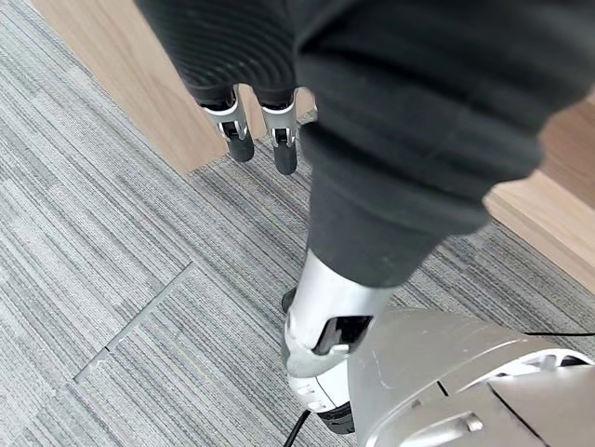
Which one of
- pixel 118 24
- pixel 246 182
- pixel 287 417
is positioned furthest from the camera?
pixel 246 182

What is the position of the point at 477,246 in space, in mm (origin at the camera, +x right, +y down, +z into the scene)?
(365, 14, 611)

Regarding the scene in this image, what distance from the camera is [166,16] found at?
6.9 centimetres

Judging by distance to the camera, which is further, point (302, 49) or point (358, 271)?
point (358, 271)

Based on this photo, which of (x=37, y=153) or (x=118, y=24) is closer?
(x=118, y=24)

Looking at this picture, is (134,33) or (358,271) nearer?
(358,271)

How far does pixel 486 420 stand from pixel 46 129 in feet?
3.019

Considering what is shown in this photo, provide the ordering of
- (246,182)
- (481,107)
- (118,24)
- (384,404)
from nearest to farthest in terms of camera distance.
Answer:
(481,107), (384,404), (118,24), (246,182)

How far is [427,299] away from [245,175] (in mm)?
462

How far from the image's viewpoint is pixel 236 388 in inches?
21.28

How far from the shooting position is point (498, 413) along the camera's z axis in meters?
0.104

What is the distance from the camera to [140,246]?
607 millimetres

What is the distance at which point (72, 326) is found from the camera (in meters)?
0.563

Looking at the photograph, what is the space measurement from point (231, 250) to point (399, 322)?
465 mm

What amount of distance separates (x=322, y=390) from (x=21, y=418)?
64.1 centimetres

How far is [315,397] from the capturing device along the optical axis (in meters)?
0.222

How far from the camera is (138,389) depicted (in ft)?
1.764

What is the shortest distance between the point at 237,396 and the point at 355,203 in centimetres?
57.6

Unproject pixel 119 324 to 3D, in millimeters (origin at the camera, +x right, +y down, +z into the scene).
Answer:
(-354, 164, 565)

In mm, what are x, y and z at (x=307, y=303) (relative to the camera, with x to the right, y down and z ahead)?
(1, 20, 90)

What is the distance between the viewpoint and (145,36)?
0.336 meters

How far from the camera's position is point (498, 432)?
97 millimetres

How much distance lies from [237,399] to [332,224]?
1.861ft
